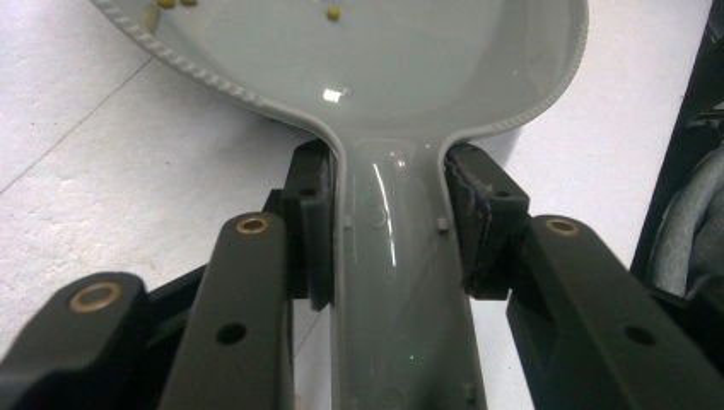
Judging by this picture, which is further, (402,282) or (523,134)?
(523,134)

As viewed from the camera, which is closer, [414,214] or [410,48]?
[414,214]

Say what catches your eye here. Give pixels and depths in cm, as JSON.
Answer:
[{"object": "grey dustpan", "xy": [402, 84], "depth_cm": 13.6}]

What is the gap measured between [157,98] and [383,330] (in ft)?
0.332

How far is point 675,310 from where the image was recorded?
7.0cm

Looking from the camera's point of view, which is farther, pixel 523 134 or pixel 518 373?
pixel 523 134

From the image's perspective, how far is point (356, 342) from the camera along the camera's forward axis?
0.080m

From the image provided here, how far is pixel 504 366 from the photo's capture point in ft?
0.436

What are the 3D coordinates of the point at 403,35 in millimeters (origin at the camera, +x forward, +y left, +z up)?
(142, -16, 65)

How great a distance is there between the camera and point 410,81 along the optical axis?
0.137 meters

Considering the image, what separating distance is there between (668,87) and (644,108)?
26mm

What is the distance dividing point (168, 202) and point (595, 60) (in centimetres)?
20.3

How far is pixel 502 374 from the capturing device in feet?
0.433

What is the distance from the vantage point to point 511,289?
0.277 ft

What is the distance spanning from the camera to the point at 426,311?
8.3 centimetres

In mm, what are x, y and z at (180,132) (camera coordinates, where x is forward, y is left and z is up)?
(119, 59, 23)

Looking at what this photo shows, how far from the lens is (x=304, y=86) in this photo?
4.90 inches

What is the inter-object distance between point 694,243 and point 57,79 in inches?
12.93
